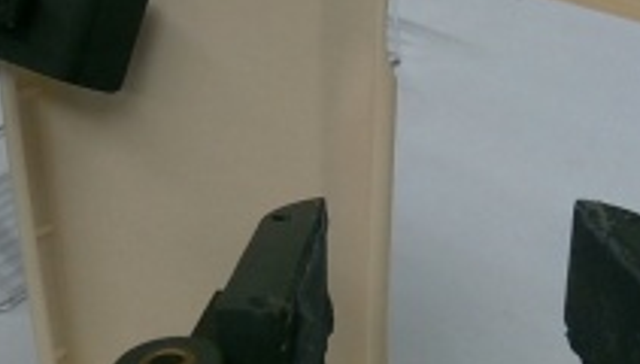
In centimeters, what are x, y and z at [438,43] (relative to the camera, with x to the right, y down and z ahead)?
(7.3, -8.4, 40.0)

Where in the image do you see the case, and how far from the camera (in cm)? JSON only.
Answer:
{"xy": [192, 122], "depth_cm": 14.5}

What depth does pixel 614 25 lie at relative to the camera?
38.8 centimetres

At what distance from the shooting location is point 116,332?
159mm

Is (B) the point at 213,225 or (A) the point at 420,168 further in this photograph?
(A) the point at 420,168

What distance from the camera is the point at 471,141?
0.32m

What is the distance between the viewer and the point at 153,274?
154 mm

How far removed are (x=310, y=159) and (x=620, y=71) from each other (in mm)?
273

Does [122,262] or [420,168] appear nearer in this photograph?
[122,262]

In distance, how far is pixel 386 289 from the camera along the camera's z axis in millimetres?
141

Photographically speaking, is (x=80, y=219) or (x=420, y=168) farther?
(x=420, y=168)

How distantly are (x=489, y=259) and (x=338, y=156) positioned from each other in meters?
0.14

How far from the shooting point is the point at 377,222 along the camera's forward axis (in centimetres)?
13.7

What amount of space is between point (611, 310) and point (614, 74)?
30.8 cm

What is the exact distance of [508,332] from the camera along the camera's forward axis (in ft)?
0.76

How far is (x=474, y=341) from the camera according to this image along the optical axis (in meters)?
0.23

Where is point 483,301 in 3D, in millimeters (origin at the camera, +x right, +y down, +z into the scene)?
(63, 46, 244)

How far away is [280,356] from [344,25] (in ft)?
0.27
